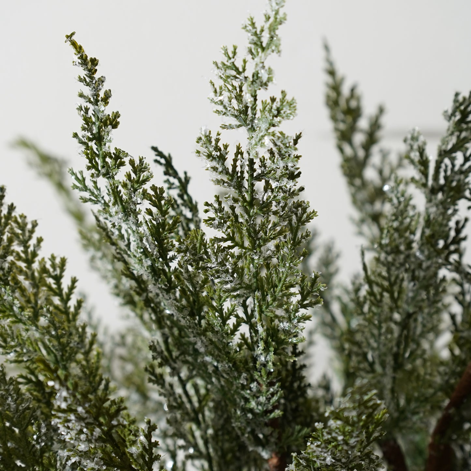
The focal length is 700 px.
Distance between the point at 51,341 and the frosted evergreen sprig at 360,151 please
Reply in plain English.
162 mm

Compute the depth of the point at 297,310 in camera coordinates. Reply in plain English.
222 mm, roughly.

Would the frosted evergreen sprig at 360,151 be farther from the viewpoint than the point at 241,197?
Yep.

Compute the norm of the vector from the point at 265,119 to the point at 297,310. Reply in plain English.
Somewhere around 61 mm.

